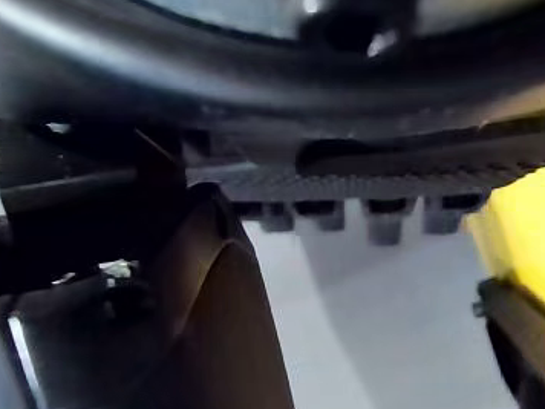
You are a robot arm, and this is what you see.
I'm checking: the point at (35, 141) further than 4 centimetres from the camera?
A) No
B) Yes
B
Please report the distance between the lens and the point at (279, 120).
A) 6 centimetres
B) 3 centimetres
A
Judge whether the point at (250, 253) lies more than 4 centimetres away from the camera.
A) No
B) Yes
B
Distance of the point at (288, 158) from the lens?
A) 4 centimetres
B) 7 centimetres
B
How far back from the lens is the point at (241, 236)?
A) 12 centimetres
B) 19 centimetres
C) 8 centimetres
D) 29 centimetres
C
